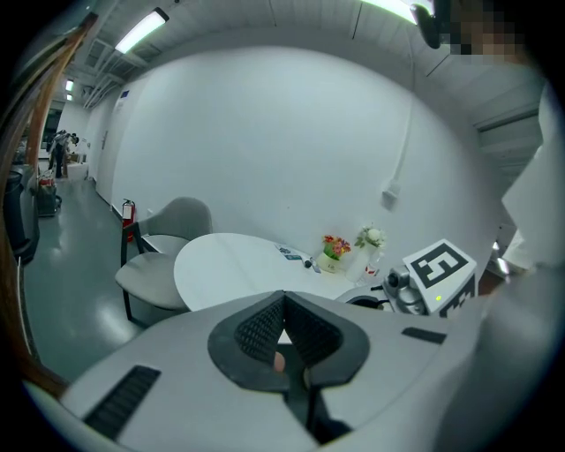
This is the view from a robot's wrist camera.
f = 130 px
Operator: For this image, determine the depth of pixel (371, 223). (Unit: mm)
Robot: Around 669 mm.
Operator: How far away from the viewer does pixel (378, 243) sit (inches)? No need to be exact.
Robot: The camera is 24 in from pixel (378, 243).
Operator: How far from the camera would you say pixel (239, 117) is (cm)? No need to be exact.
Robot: Roughly 73 cm.
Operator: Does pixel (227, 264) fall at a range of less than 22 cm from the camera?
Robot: No
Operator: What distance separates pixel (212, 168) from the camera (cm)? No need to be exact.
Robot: About 81 cm from the camera.
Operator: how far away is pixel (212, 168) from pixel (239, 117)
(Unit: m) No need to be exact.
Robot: About 0.39 m.
